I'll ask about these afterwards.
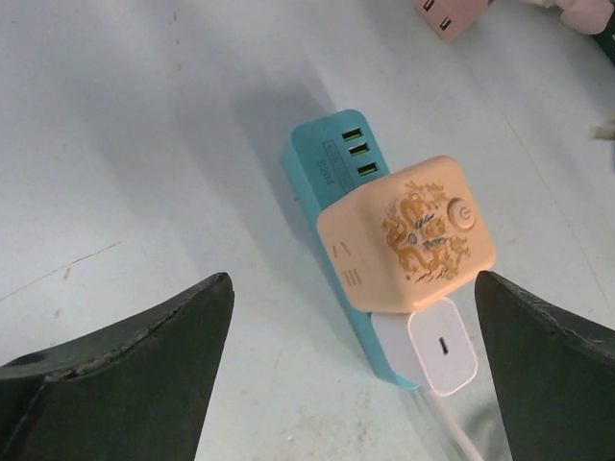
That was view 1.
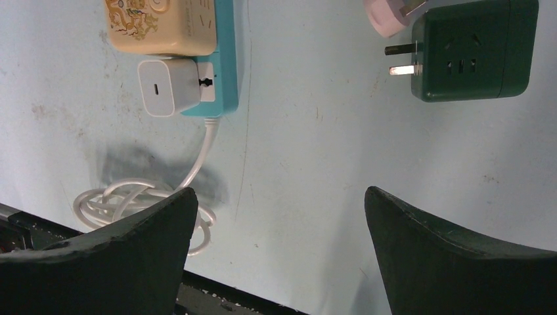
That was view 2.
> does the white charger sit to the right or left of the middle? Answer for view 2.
Left
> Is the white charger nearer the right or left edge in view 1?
Right
